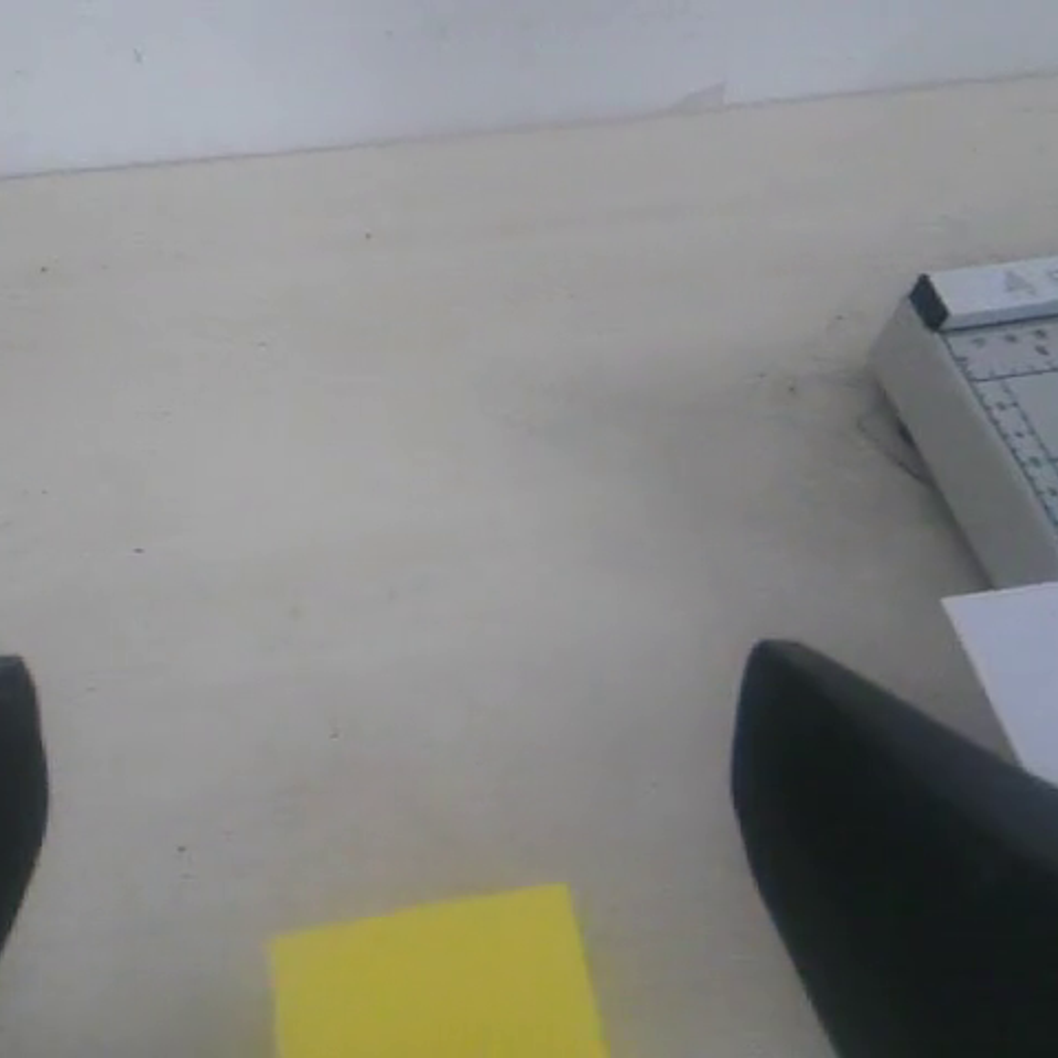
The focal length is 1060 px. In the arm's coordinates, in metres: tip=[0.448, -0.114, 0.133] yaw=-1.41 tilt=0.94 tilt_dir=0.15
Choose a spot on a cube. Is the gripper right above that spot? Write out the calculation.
Cube: at (439, 984)
Going straight down, the gripper lands at: (352, 922)
Error right in the image ≈ 0.016 m
Error up in the image ≈ -0.011 m
Image right, in the arm's axes = (cos(yaw), sin(yaw)) = (cos(-1.41), sin(-1.41)) = (0.160, -0.987)
Image up, in the arm's axes = (-sin(yaw), cos(yaw)) = (0.987, 0.160)
Move = error right × image right + error up × image up = 0.016 × (0.160, -0.987) + (-0.011) × (0.987, 0.160) = (-0.008, -0.018) m
New position = tip + move = (0.448, -0.114) + (-0.008, -0.018) = (0.440, -0.132) m
Length of the move = √((-0.008)² + (-0.018)²) = 0.01970 m
Lined up (within 0.02 m)? 0.01970 < 0.02, so yes
